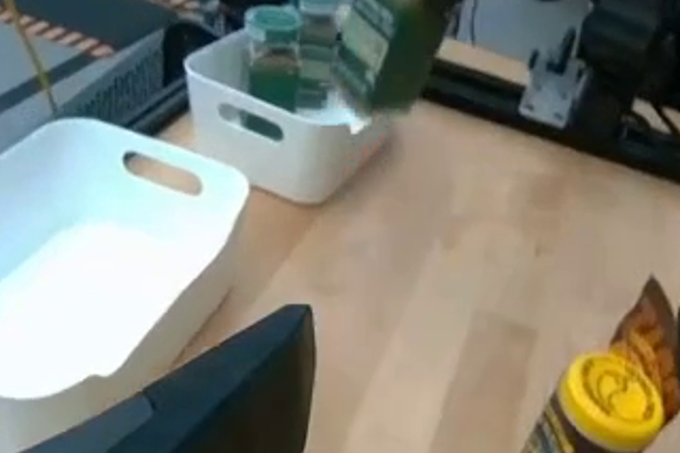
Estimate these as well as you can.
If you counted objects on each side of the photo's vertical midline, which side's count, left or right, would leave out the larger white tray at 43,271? right
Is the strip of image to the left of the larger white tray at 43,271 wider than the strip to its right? no
